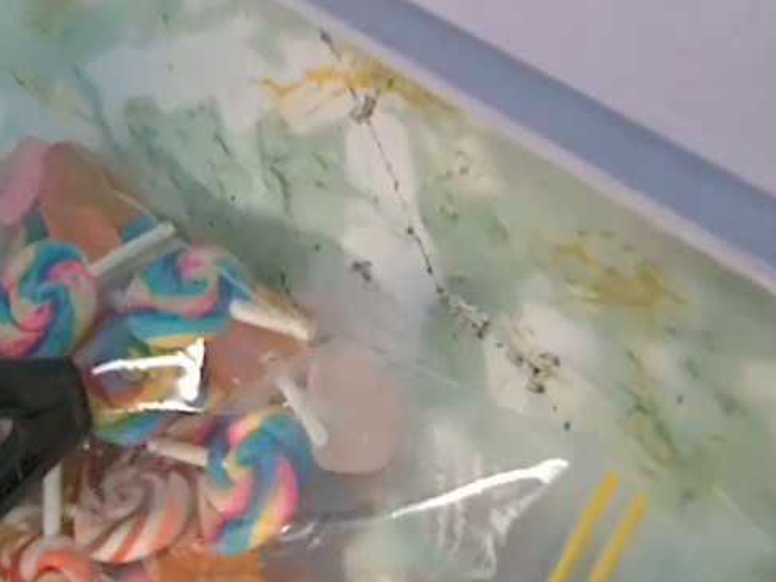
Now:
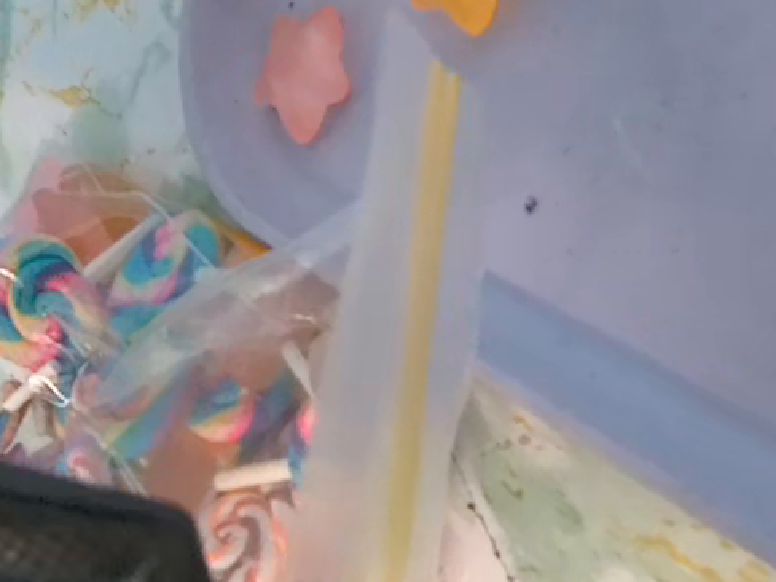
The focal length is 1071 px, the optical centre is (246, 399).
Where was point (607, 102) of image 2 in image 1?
out of view
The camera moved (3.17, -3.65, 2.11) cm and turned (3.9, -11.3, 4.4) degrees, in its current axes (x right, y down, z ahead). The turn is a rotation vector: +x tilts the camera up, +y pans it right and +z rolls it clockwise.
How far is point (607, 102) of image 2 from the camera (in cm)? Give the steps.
In image 1: out of view, so can't triangulate
Depth ≈ 15.0 cm
